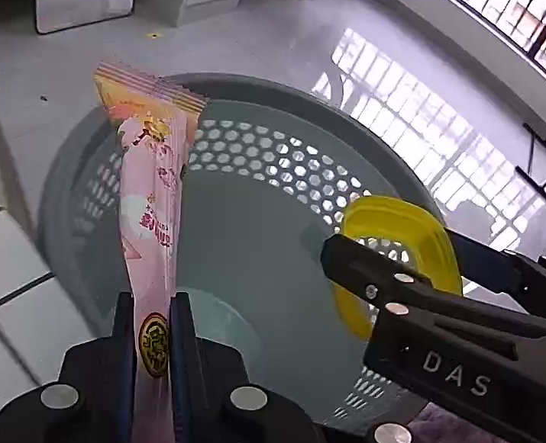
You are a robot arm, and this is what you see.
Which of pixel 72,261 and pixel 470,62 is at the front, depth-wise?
pixel 72,261
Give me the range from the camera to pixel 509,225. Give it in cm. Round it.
175 centimetres
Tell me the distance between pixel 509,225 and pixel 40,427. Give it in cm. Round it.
198 centimetres
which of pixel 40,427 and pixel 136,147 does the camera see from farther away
pixel 136,147
